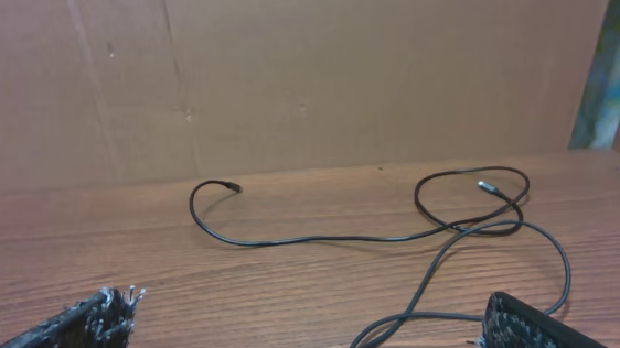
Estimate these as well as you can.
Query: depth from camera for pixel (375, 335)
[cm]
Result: 31.0 cm
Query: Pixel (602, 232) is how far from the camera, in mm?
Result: 416 mm
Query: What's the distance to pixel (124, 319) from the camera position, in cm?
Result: 9.2 cm
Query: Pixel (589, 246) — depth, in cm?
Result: 39.5 cm
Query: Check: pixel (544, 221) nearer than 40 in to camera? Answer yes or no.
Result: yes
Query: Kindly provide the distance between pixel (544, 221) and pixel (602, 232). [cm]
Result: 5.9 cm
